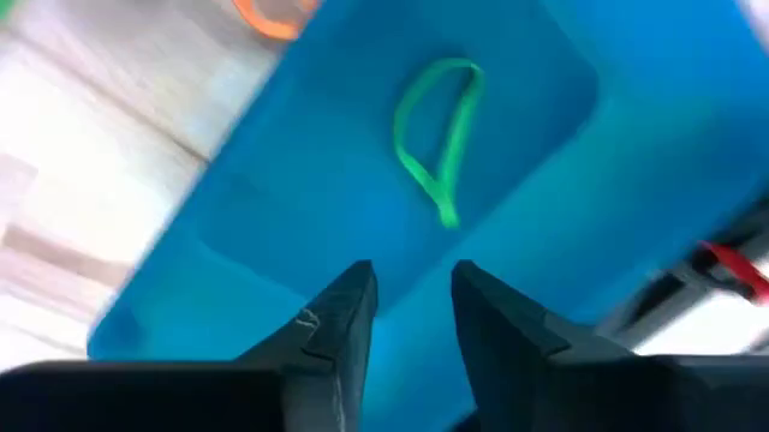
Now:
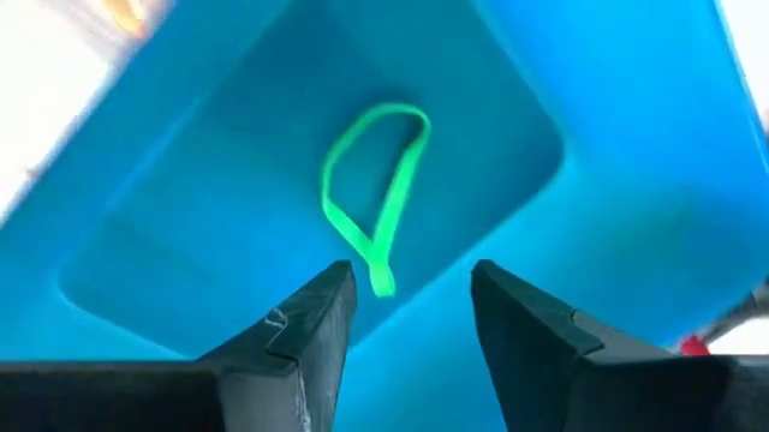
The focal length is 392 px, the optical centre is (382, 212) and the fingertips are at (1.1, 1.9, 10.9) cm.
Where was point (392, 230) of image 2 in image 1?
[454, 171]
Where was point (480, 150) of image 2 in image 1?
[527, 94]
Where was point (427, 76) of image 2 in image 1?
[478, 33]
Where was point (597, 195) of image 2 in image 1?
[632, 124]
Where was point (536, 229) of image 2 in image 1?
[580, 161]
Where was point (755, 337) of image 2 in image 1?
out of view
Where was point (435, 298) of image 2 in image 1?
[495, 227]
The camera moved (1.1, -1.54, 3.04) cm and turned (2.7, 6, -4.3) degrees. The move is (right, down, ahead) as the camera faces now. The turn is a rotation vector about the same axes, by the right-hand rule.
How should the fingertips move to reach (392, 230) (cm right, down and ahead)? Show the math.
Same point in image 1: (454, 171)
Lens distortion: small
With the camera's turn undone = (454, 171) rotated by (-2.7, -6, 4.3) degrees = (414, 194)
Parallax in y = 194 - 230 = -36 px
Pixels from centre = 194 - 212 = -18 px
Depth = (focal length * move down - pixels from centre * move ahead) / parallax = (392 * (-1.54) - (-18) * 3.04) / (-36) = (-603.68 - (-54.72)) / (-36) = -548.96 / (-36) = 15.2 cm
Right of the camera = (x - centre x) * depth / focal length = (392 - 382) * 15.2 / 392 = 0.4 cm
Down from the camera = (y - centre y) * depth / focal length = (230 - 212) * 15.2 / 392 = 0.7 cm
From the fingertips = (right, down, depth) - fingertips = (0.4, 0.7, 15.2) - (1.1, 1.9, 10.9) = (-0.7, -1.2, 4.3) cm
Between the fingers? no
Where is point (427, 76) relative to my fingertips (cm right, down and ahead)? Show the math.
Same point in image 1: (478, 33)
Lens distortion: small, but there's too little parallax to triangulate reliably
Depth by eye: about 12.0 cm
Right of the camera = (x - centre x) * depth / focal length = (427 - 382) * 12.0 / 392 = 1.4 cm
Down from the camera = (y - centre y) * depth / focal length = (76 - 212) * 12.0 / 392 = -4.2 cm
From the fingertips = (right, down, depth) - fingertips = (1.4, -4.2, 12.0) - (1.1, 1.9, 10.9) = (0.3, -6.1, 1.1) cm
Between the fingers? no
